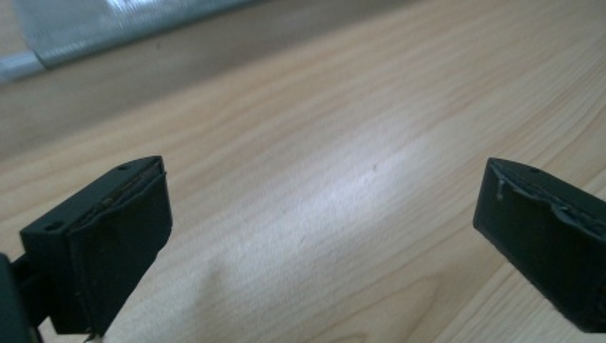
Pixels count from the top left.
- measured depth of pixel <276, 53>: 19.2 centimeters
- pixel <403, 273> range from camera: 12.7 centimeters
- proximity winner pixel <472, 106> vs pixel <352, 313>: pixel <352, 313>
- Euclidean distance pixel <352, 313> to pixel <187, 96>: 13.6 centimeters
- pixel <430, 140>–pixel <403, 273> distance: 7.3 centimeters
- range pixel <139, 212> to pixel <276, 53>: 14.7 centimeters
